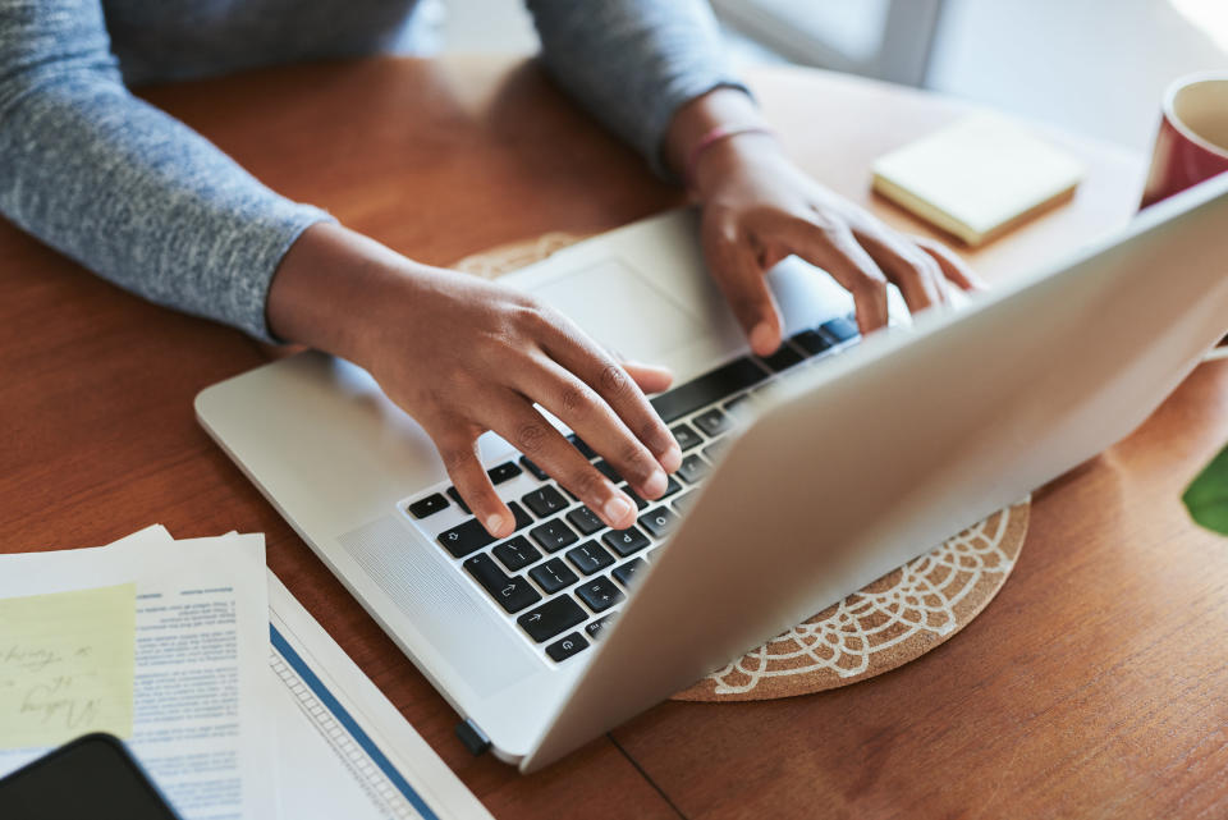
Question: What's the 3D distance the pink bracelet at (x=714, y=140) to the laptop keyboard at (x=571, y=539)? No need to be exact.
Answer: 37 cm

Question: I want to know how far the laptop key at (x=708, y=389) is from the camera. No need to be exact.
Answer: The camera is 101 cm from the laptop key at (x=708, y=389).

